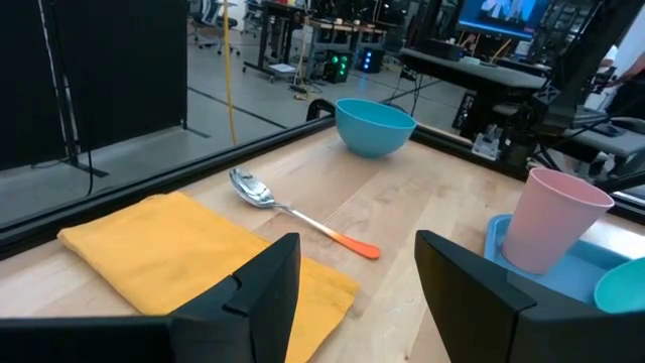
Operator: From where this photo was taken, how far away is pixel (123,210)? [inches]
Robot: 12.7 in
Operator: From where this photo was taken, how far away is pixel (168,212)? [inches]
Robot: 13.0 in
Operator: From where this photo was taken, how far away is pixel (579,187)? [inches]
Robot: 14.6 in
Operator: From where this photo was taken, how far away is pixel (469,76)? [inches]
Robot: 45.5 in
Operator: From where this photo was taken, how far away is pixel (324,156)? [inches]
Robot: 22.0 in
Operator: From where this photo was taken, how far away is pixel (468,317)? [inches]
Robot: 3.0 in
